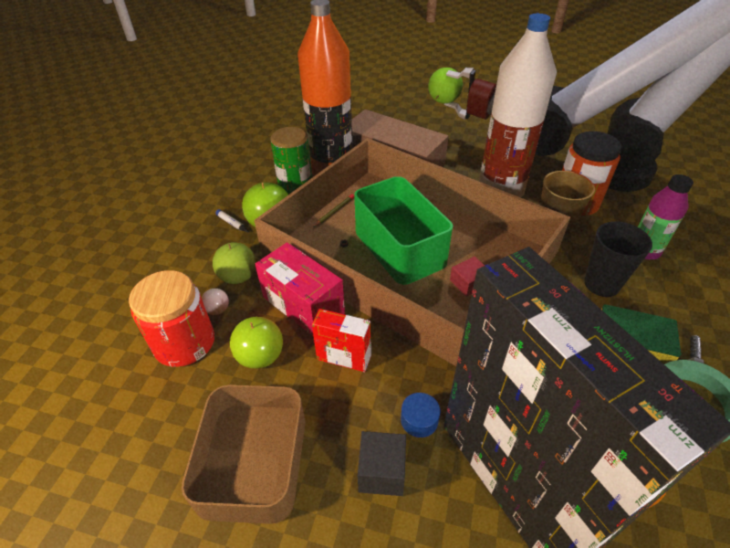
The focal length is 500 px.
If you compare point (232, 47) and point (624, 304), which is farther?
point (232, 47)

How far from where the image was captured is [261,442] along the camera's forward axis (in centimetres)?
61.2

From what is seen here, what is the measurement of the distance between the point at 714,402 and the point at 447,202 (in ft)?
1.65

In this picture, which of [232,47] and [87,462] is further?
[232,47]

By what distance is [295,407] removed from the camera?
2.093ft

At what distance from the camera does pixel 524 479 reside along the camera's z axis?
484mm

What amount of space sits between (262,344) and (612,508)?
429 mm

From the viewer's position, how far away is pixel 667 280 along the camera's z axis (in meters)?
0.79

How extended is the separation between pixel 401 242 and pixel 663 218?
16.05 inches

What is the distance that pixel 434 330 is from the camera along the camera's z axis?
667 millimetres

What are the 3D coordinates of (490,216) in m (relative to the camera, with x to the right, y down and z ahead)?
(0.221, -0.100, 0.878)

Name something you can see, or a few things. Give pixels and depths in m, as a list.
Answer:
- cup (567, 188): 0.862 m
- jar (172, 318): 0.623 m
- box (342, 340): 0.643 m
- pen (334, 210): 0.908 m

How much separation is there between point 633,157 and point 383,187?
18.26 inches

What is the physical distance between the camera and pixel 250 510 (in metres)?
0.52

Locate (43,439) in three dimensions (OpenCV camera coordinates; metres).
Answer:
(-0.400, 0.206, 0.621)

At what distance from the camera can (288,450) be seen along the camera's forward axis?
0.60 m

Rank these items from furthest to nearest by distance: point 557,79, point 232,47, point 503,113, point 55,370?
point 232,47 → point 557,79 → point 503,113 → point 55,370

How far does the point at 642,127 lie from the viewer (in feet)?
2.84
